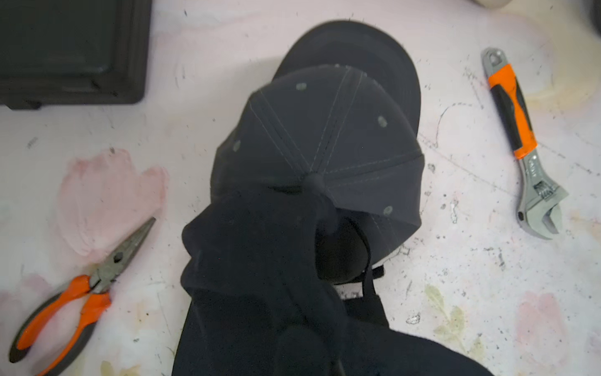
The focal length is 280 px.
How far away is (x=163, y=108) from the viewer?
30.8 centimetres

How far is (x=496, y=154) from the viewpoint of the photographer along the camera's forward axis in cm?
30.1

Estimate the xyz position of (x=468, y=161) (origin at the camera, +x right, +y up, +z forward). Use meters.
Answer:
(0.184, 0.027, 0.300)

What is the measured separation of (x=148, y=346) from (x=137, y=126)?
20.7 centimetres

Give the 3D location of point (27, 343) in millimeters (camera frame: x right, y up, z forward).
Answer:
(-243, -130, 258)

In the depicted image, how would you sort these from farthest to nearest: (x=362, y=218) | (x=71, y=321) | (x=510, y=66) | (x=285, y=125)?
1. (x=510, y=66)
2. (x=71, y=321)
3. (x=362, y=218)
4. (x=285, y=125)

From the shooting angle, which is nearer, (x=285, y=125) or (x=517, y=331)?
(x=285, y=125)

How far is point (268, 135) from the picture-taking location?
0.191m

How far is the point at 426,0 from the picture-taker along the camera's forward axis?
335mm

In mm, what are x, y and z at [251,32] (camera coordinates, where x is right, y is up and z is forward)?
(-56, 168, 325)

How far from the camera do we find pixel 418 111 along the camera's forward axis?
0.306 metres

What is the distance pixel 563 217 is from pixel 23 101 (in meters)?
0.563

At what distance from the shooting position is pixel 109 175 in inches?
11.62

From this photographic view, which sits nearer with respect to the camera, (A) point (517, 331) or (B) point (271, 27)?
(A) point (517, 331)

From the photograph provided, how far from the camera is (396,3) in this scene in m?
0.333

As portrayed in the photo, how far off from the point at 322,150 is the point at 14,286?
323 millimetres

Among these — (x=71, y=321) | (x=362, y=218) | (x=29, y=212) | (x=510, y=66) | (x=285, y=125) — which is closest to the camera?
(x=285, y=125)

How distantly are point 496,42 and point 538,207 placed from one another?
187mm

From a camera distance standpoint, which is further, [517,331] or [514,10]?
[514,10]

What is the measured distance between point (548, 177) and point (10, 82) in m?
0.525

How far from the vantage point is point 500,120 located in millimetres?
308

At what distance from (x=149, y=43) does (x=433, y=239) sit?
371mm

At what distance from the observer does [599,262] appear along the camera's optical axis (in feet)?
0.924
